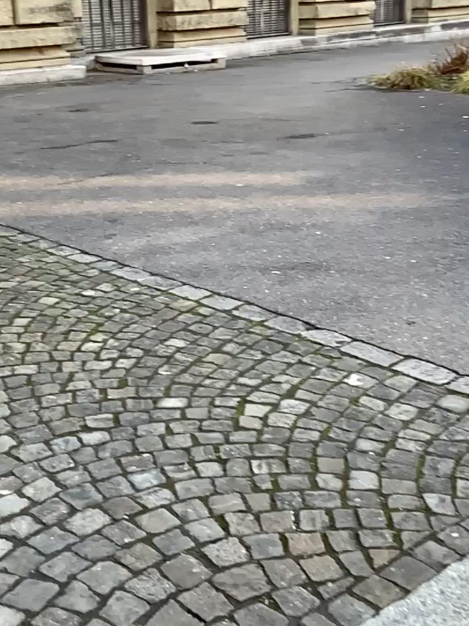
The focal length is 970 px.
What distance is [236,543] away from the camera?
2.32 meters

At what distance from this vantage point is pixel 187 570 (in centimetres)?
221

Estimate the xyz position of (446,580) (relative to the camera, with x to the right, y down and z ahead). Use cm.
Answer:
(47, 59, 216)

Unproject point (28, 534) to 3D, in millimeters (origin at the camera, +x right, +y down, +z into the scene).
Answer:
(-506, 541, 2351)

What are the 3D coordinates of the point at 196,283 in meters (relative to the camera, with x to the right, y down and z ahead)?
(-0.16, -0.12, 4.13)

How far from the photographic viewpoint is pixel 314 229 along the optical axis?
196 inches

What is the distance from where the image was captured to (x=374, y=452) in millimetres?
2721

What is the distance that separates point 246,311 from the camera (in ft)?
12.5

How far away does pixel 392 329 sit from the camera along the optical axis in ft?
11.8

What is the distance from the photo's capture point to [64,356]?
340 cm

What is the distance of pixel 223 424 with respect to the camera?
2895mm

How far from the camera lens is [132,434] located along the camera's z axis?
2851 mm
